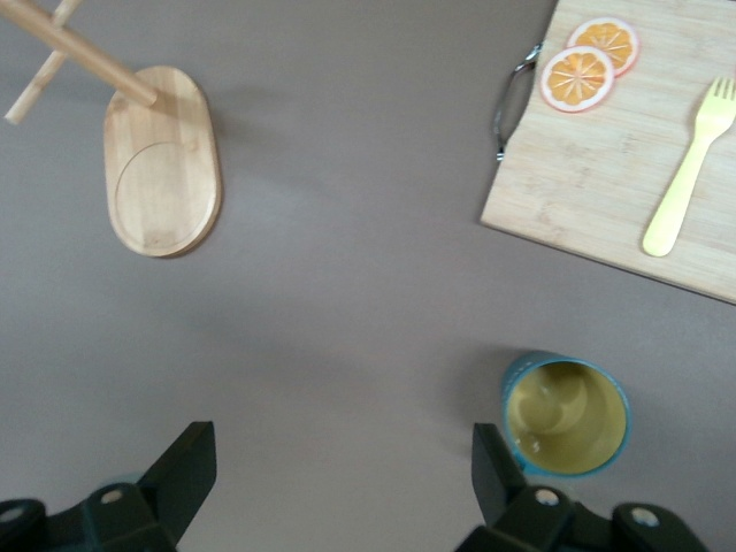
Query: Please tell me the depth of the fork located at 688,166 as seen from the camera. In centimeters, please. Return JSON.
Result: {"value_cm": 36.7}
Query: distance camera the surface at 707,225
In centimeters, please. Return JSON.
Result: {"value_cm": 36.5}
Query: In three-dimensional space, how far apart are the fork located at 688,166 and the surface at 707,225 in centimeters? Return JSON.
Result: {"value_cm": 5.2}
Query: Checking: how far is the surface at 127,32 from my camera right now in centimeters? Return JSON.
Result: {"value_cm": 52.6}
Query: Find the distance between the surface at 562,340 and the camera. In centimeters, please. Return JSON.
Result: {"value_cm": 39.8}
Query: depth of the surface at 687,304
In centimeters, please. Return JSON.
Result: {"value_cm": 37.9}
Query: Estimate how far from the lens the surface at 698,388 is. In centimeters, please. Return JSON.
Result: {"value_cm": 37.2}
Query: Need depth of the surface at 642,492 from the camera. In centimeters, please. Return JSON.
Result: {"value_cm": 37.6}
